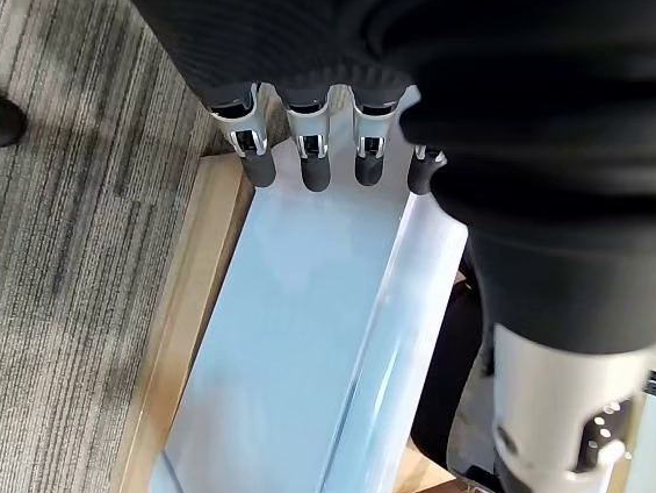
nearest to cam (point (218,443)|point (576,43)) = Point (576,43).
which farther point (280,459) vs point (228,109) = Point (280,459).
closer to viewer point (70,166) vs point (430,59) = Point (430,59).
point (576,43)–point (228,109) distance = 9.8 cm.
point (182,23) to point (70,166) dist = 58.8 cm.
